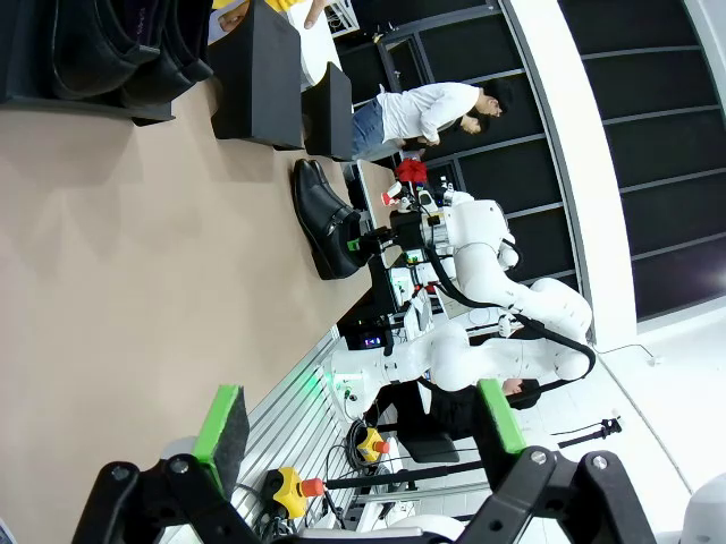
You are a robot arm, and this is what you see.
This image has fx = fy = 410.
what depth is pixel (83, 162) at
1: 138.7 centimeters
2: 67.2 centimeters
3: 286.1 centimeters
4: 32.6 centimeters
4

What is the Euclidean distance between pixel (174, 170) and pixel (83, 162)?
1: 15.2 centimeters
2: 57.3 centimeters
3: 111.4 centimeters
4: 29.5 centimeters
1

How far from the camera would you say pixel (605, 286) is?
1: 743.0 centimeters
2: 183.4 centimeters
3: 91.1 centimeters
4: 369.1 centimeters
4

